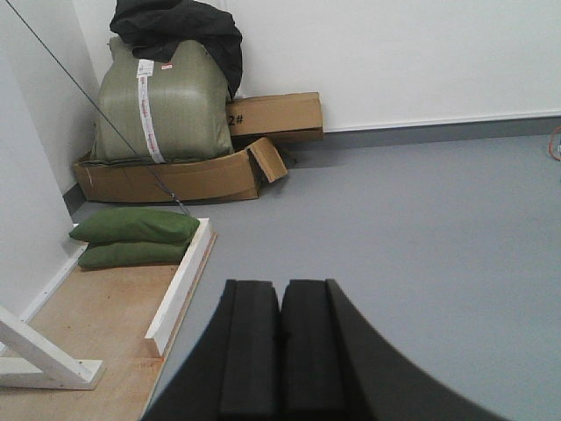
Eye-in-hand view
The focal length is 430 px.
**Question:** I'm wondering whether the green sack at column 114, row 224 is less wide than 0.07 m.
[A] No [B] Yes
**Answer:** [A]

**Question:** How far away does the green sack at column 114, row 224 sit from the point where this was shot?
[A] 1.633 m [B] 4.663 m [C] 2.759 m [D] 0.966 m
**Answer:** [A]

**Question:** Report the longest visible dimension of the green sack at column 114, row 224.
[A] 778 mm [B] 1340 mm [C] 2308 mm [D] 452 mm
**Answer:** [D]

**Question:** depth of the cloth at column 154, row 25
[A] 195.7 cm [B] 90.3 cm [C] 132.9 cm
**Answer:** [A]

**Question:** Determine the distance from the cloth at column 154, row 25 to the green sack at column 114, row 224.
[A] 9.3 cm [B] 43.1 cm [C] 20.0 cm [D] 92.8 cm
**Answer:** [D]

